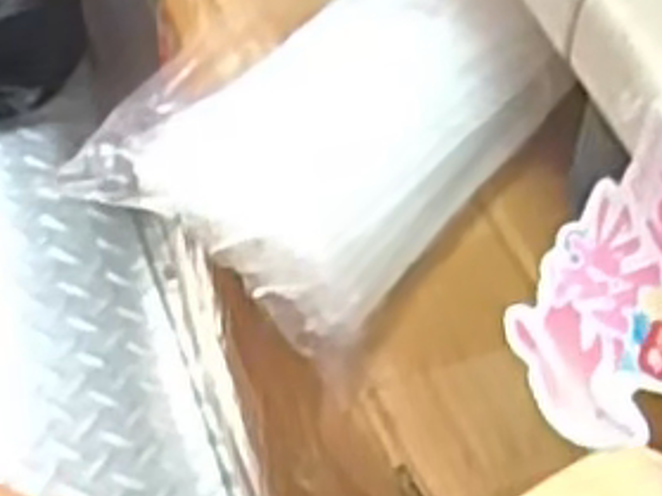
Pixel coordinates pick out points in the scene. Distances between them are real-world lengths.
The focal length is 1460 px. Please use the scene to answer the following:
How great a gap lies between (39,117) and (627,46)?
118.0 centimetres

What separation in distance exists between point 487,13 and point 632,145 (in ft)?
0.593

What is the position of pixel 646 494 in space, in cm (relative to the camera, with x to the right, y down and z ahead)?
(3.8, 3.0, 17.8)

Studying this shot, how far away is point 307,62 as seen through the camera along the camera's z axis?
0.518 meters

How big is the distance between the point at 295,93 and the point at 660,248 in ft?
0.645

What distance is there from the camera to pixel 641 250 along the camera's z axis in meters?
0.352

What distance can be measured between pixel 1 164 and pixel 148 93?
0.973 meters

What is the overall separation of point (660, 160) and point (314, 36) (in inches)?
8.50

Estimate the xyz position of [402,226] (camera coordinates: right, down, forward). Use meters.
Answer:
(0.022, -0.007, 0.466)

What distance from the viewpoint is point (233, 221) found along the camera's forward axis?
1.563ft

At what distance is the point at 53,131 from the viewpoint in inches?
57.35

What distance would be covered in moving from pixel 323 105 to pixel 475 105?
52 mm

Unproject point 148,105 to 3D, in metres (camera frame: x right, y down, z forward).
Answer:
(-0.062, -0.049, 0.497)

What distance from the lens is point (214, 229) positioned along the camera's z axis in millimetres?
476

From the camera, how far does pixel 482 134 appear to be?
494 mm

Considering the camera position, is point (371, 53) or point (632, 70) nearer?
point (632, 70)

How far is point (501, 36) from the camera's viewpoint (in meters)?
0.516

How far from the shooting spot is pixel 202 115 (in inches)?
19.94

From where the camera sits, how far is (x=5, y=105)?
146.6 cm
